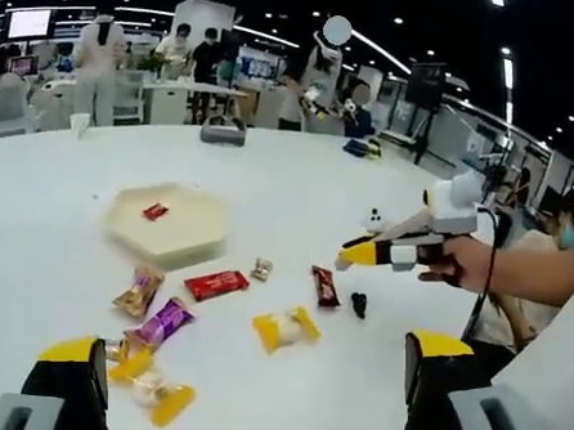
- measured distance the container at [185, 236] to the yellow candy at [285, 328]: 22.7 centimeters
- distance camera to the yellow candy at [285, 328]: 30.4 centimeters
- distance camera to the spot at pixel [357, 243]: 37.3 centimeters
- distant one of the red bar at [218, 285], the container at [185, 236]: the container
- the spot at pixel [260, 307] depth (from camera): 34.6 centimeters
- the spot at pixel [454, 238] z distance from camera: 28.9 centimeters
